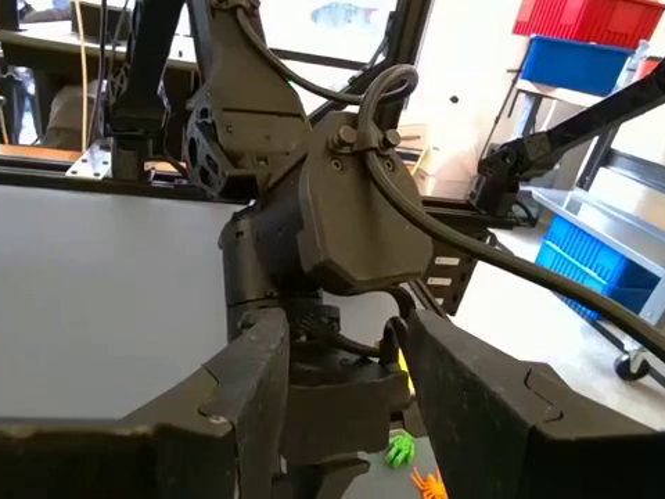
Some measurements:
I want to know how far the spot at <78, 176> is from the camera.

Roughly 2.0 feet.

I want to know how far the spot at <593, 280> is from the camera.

Roughly 7.7 feet.

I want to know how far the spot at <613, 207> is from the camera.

Roughly 8.7 feet.

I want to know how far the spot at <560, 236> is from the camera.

Roughly 8.7 feet.

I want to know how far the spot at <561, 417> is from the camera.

Roughly 0.2 feet.

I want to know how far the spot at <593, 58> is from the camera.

Roughly 7.2 feet.

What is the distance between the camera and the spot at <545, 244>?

Roughly 9.1 feet.

